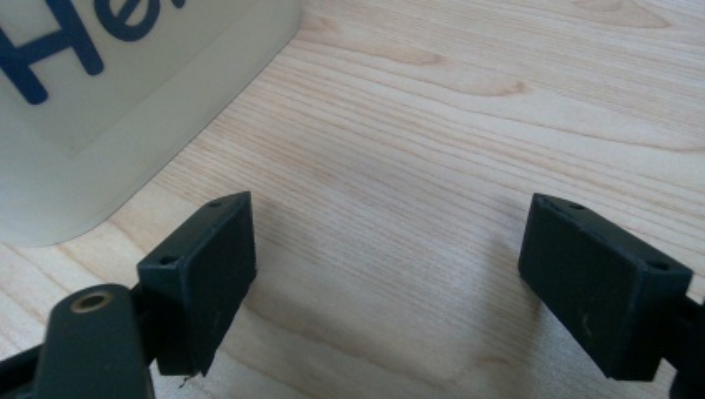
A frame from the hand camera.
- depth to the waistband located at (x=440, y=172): waistband not found
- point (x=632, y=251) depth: 63mm
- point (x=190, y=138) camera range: 123mm
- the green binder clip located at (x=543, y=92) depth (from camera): not in this picture
